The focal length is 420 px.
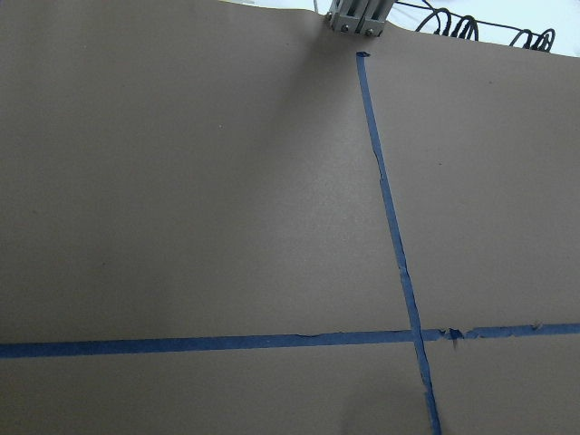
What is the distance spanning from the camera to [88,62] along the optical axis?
421mm

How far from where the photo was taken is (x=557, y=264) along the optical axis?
0.449 m

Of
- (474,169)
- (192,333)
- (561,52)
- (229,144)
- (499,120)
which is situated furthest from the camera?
(561,52)

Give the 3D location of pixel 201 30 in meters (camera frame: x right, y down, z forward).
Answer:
(-0.100, -0.214, 0.476)

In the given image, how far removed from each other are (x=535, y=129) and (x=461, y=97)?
105mm

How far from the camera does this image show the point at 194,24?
0.477 m

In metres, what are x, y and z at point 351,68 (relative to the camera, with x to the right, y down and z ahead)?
(0.073, -0.182, 0.506)

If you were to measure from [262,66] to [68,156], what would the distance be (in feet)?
0.739

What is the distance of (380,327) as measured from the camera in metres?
0.370

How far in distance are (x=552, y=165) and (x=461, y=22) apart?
283 millimetres

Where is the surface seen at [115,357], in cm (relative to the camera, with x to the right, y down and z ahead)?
(-12.9, 10.1, 31.0)

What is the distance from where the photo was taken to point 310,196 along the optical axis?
41.3cm

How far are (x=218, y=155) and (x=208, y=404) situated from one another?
0.728 ft

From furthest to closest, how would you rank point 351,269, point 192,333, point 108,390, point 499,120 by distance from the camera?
point 499,120
point 351,269
point 192,333
point 108,390

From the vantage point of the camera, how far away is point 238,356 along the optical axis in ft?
1.086

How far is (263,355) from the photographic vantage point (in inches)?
13.22

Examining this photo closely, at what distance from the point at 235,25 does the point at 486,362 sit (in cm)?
44.3

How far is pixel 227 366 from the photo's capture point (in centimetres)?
32.6

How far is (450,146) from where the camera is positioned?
48.8cm

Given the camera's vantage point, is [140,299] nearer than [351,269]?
Yes

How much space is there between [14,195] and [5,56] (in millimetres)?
154

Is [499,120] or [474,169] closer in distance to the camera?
[474,169]

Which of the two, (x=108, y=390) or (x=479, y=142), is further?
(x=479, y=142)
